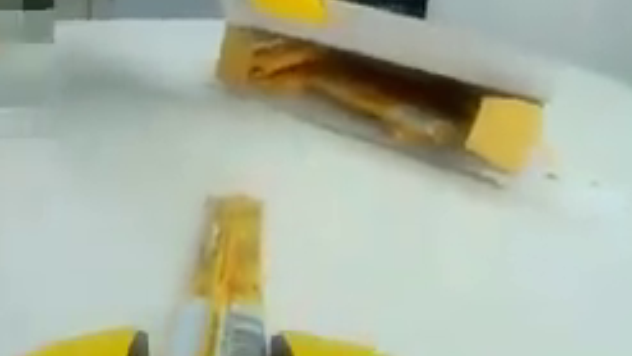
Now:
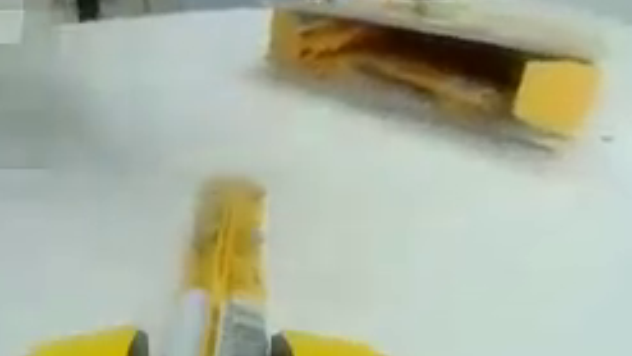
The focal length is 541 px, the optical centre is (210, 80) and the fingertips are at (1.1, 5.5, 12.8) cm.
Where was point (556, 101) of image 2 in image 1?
[508, 137]
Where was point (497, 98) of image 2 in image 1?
[451, 130]
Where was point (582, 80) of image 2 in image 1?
[532, 119]
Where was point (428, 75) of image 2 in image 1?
[377, 102]
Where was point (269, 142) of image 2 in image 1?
[225, 155]
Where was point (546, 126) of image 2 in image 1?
[496, 161]
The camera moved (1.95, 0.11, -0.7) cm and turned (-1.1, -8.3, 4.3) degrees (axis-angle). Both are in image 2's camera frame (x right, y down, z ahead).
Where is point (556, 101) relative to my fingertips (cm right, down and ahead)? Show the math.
In image 1: (508, 137)
Lens distortion: too large to triangulate
Depth by eye ≈ 26.0 cm
Right of the camera ≈ 19.5 cm
Down from the camera ≈ 1.1 cm
Offset = (right, down, depth) − fingertips = (19.5, 1.1, 26.0) − (1.1, 5.5, 12.8) = (18.4, -4.4, 13.2) cm
Between the fingers? no
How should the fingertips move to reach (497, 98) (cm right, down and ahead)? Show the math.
In image 1: (451, 130)
Lens distortion: too large to triangulate
Depth by eye ≈ 29.3 cm
Right of the camera ≈ 17.3 cm
Down from the camera ≈ 1.1 cm
Offset = (right, down, depth) − fingertips = (17.3, 1.1, 29.3) − (1.1, 5.5, 12.8) = (16.2, -4.4, 16.5) cm
Between the fingers? no
